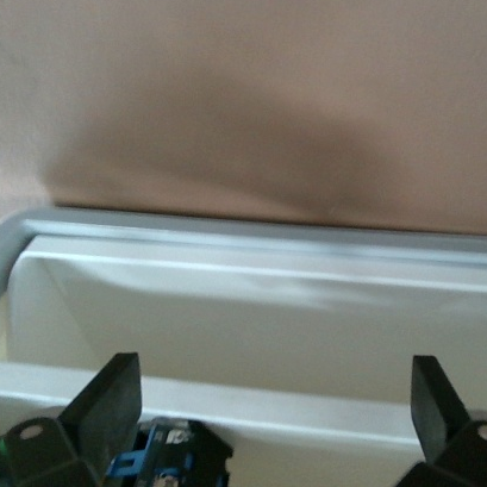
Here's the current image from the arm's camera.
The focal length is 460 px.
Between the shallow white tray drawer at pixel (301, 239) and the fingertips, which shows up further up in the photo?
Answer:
the shallow white tray drawer at pixel (301, 239)
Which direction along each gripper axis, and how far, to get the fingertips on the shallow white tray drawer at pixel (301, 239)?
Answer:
right 9mm, up 43mm, forward 51mm
